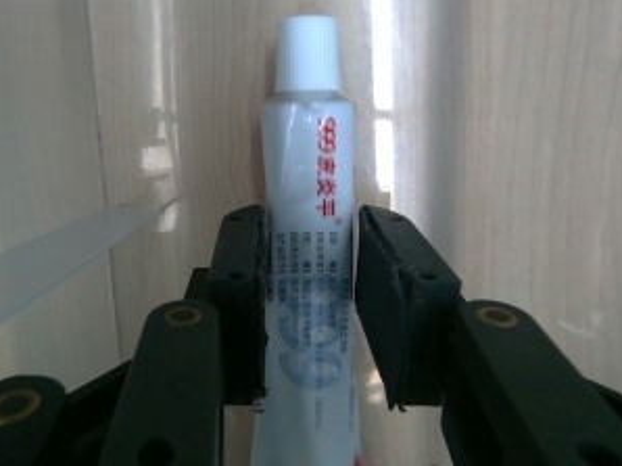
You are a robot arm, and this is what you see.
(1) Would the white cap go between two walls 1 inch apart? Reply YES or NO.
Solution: YES.
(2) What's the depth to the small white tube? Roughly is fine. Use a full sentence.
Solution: The distance from the camera to the small white tube is 4 inches.
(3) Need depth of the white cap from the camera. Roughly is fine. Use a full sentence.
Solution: The white cap sits 3 inches from the camera.
